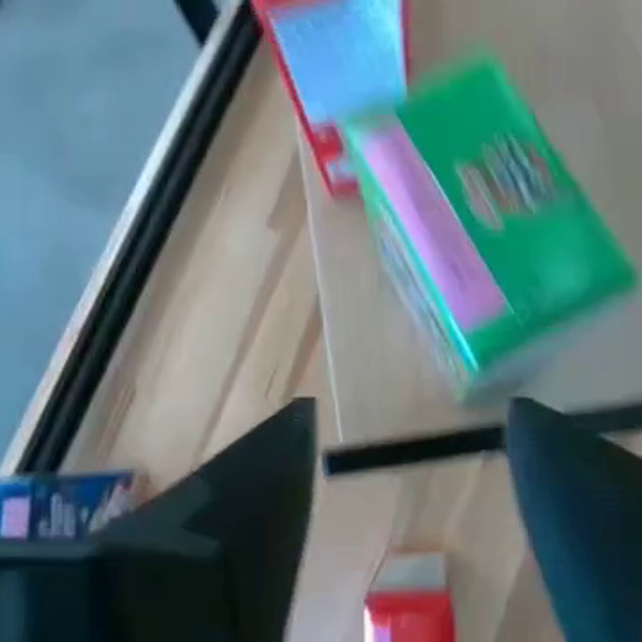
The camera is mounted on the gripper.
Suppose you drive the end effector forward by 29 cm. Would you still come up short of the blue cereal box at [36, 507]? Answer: no
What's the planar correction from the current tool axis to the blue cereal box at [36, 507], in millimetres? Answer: Shift 175 mm to the left and 126 mm down.
